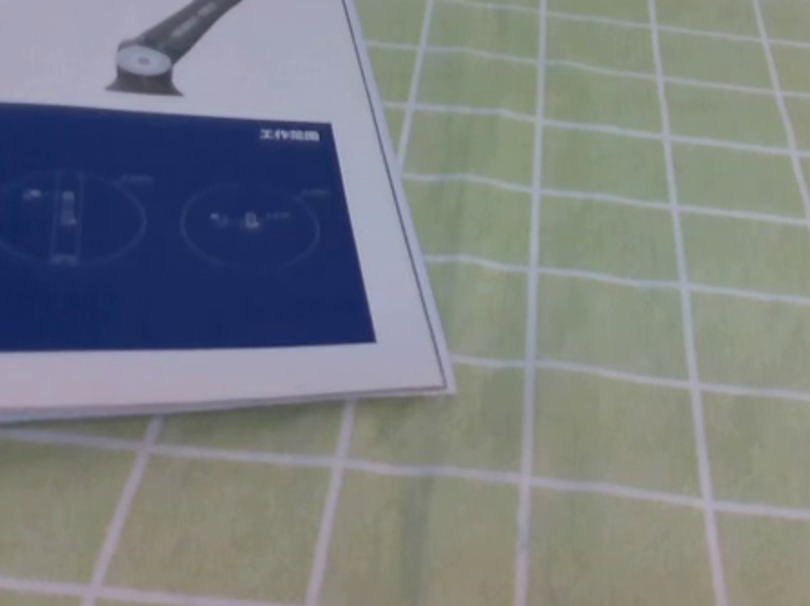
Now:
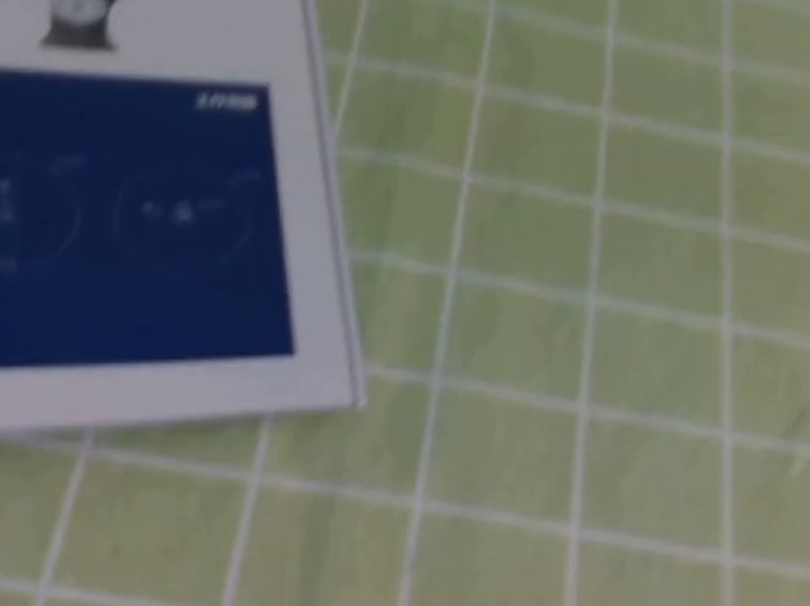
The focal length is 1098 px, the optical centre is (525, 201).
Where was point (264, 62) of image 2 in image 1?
[324, 106]
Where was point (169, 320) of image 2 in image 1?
[241, 312]
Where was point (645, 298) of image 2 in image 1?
[740, 284]
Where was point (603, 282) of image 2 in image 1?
[693, 271]
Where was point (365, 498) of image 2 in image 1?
[467, 475]
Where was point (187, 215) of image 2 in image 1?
[255, 223]
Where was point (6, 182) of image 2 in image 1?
[69, 194]
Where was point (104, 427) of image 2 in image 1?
[175, 418]
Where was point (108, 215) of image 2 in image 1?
[174, 224]
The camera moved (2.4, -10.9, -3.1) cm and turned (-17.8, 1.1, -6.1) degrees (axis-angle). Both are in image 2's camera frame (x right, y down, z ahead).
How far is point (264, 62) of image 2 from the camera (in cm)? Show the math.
In image 1: (324, 106)
Lens distortion: small
Corrected for the turn = (324, 106) rotated by (17.8, -1.1, 6.1) degrees = (316, -285)
Shift in y = -285 - 62 = -347 px
Pixels from centre = -285 - 201 = -486 px
Depth = (focal length × move down - pixels from centre × move ahead) / shift = (1098 × (-10.9) - (-486) × (-3.1)) / (-347) = (-11968.2 - 1506.6) / (-347) = -13474.8 / (-347) = 38.8 cm
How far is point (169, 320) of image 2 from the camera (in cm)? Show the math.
In image 1: (241, 312)
Lens distortion: small
Corrected for the turn = (241, 312) rotated by (17.8, -1.1, 6.1) degrees = (220, -66)
Shift in y = -66 - 320 = -386 px
Pixels from centre = -66 - 201 = -267 px
Depth = (focal length × move down - pixels from centre × move ahead) / shift = (1098 × (-10.9) - (-267) × (-3.1)) / (-386) = (-11968.2 - 827.7) / (-386) = -12795.9 / (-386) = 33.1 cm
